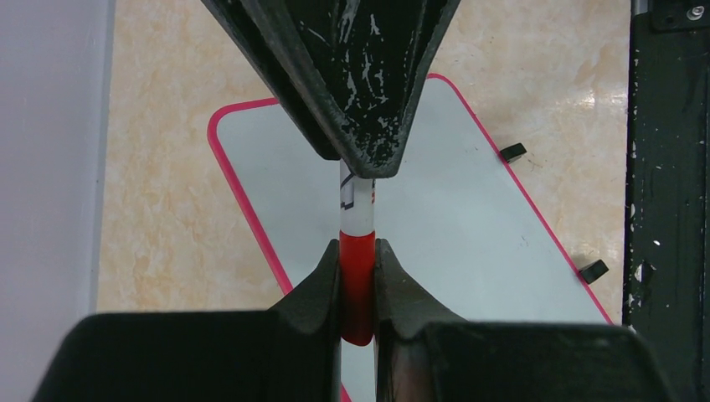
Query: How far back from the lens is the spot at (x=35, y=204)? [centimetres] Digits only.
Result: 49.1
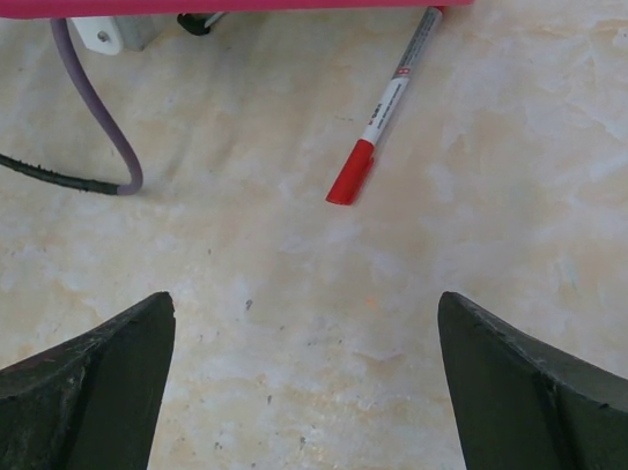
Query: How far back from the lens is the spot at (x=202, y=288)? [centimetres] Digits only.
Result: 31.4
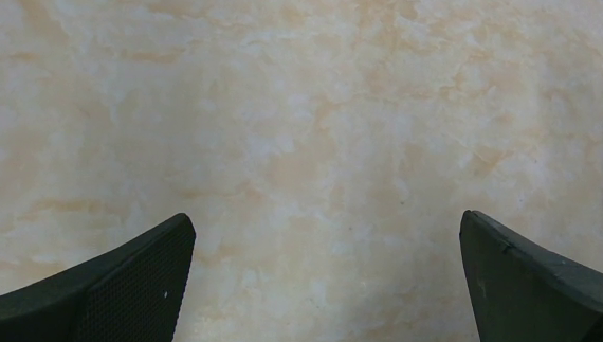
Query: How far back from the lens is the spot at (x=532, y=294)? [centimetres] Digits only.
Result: 9.4
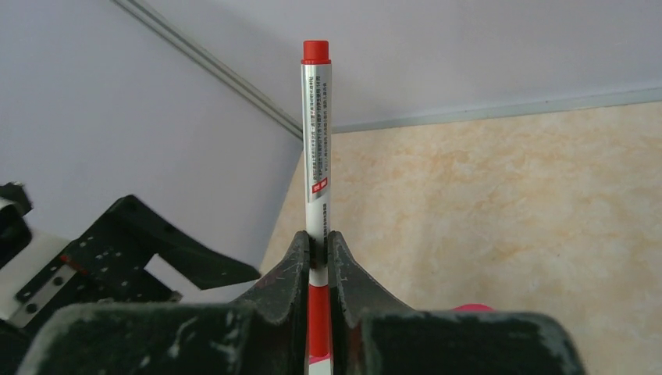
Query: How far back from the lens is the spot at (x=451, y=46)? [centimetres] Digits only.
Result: 54.0
